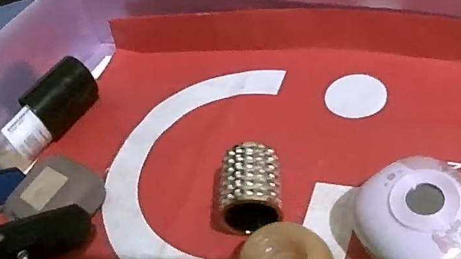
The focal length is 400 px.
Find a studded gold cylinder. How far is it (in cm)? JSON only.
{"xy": [248, 181], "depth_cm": 15.1}
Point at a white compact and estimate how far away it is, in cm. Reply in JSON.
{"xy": [425, 223], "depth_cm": 12.3}
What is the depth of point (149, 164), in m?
0.198
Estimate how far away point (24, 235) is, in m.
0.127
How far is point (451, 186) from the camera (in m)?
0.130
